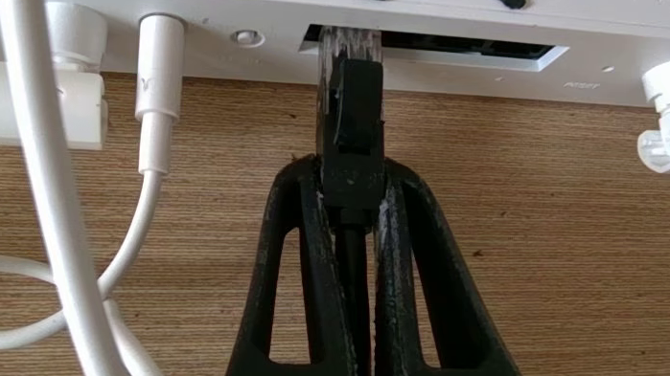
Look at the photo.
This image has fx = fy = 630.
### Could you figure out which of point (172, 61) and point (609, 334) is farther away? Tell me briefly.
Point (609, 334) is deeper.

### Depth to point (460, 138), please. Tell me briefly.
Roughly 0.161 metres.

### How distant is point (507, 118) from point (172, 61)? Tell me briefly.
I get 0.092 metres.

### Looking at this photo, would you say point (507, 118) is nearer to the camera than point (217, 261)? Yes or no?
No.

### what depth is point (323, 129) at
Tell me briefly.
0.118 metres, roughly.

